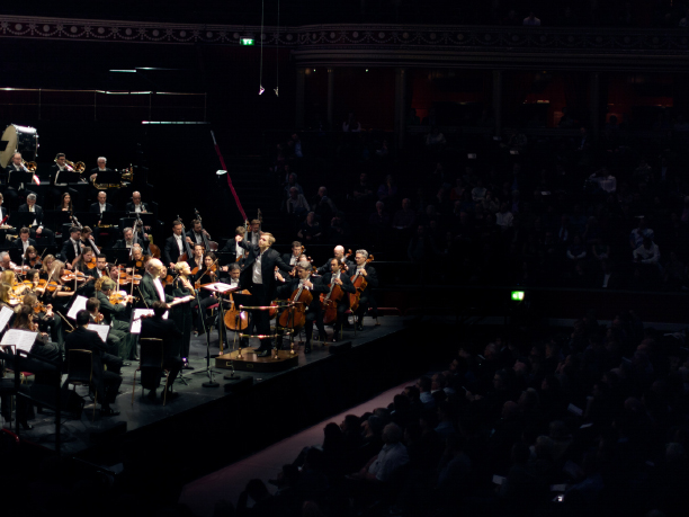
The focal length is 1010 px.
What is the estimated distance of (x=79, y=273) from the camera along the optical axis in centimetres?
1332

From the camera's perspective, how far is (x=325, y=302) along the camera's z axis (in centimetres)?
1473

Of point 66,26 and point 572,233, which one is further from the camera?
point 66,26

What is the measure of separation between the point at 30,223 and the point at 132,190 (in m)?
4.09

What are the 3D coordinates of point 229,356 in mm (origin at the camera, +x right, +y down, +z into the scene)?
(-1512, 1283, 13179)

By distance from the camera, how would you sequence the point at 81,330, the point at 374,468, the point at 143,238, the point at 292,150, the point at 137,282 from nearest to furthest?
the point at 374,468
the point at 81,330
the point at 137,282
the point at 143,238
the point at 292,150

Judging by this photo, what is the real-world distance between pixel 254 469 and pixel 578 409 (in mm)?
3820

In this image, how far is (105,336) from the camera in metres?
11.2

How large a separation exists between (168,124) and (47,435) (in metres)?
11.4

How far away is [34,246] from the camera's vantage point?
14998mm

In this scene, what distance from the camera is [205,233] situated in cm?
1569

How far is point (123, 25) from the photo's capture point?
22.5 metres

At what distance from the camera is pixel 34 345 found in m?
10.9

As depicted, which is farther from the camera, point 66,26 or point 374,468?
point 66,26

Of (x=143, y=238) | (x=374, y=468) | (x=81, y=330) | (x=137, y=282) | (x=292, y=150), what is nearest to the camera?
(x=374, y=468)

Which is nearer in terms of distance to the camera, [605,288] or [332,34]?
[605,288]

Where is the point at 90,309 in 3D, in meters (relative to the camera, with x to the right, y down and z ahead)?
(-2.81, 0.56, 11.13)

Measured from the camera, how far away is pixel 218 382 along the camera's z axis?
1255cm

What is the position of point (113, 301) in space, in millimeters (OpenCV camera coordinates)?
(-2889, 534, 12554)

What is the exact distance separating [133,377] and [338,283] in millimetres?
3529

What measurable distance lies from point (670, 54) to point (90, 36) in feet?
42.0

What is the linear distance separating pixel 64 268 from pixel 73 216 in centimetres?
276

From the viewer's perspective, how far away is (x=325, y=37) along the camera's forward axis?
22717 mm
